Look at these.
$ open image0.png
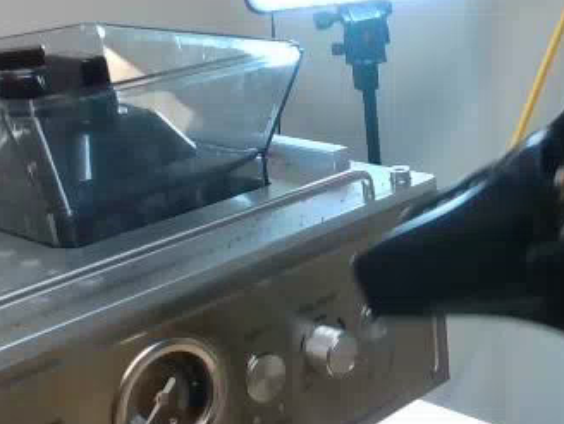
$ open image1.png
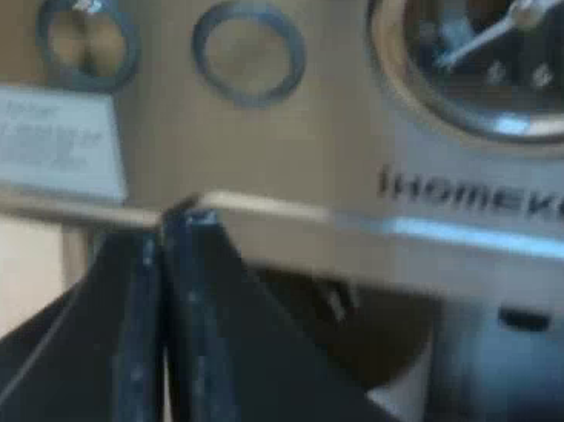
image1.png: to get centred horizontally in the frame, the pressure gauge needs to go left.
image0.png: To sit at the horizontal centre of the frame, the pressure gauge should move right.
